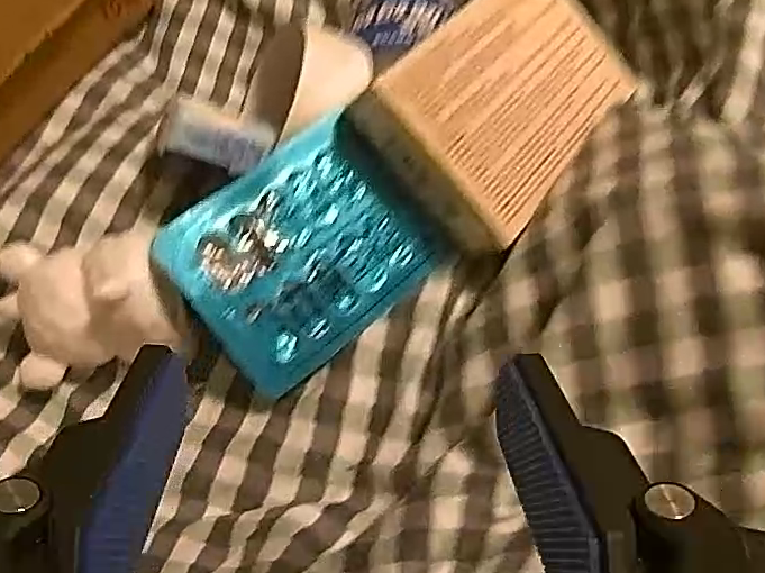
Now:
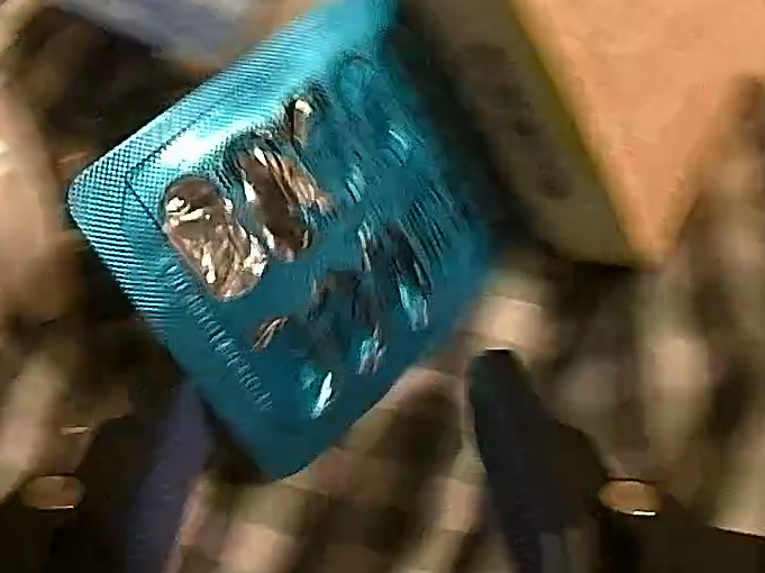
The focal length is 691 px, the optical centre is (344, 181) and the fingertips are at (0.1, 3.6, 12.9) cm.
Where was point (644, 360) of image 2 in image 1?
[505, 298]
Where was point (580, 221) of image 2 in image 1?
[467, 227]
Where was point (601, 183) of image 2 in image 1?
[468, 204]
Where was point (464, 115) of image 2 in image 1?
[394, 178]
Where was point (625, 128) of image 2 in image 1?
[478, 171]
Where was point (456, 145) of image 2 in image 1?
[387, 194]
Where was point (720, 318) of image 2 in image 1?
[542, 266]
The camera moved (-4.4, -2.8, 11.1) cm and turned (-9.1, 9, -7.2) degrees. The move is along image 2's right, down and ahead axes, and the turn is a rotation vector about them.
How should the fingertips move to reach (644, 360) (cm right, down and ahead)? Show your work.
Match in image 1: (505, 298)
Lens distortion: too large to triangulate
Estimated depth ≈ 12.1 cm
Right of the camera ≈ 5.8 cm
Down from the camera ≈ 3.4 cm
From the fingertips = (right, down, depth) - fingertips = (5.8, 3.4, 12.1) - (0.1, 3.6, 12.9) = (5.7, -0.2, -0.8) cm
Between the fingers? no
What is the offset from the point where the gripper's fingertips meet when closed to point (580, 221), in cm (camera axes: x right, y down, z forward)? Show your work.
Match in image 1: (467, 227)
Lens distortion: small
With the camera's turn undone = (467, 227) rotated by (9.1, -9, 7.2) degrees = (358, 125)
Disparity in x = 358 - 580 = -222 px
Pixels from centre = 358 - 344 = 14 px
Depth = (focal length · move right - pixels from centre · move ahead) / disparity = (691 · (-4.4) - 14 · 11.1) / (-222) = (-3040.4 - 155.4) / (-222) = -3195.8 / (-222) = 14.4 cm
Right of the camera ≈ 5.1 cm
Down from the camera ≈ 0.9 cm
From the fingertips = (right, down, depth) - fingertips = (5.1, 0.9, 14.4) - (0.1, 3.6, 12.9) = (5.0, -2.7, 1.5) cm
Between the fingers? no
